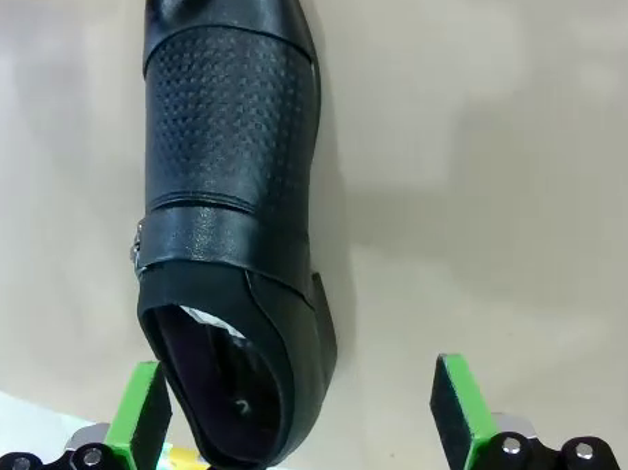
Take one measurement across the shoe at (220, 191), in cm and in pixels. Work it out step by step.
Physical size ~ 6.9 cm
Edge pixels: (147, 196), (307, 186)
Size in pixels = sqrt((307 - 147)**2 + (196 - 186)**2) = 160 px
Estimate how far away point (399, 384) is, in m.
0.282
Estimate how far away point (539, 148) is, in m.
0.206
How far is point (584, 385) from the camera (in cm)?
24.0
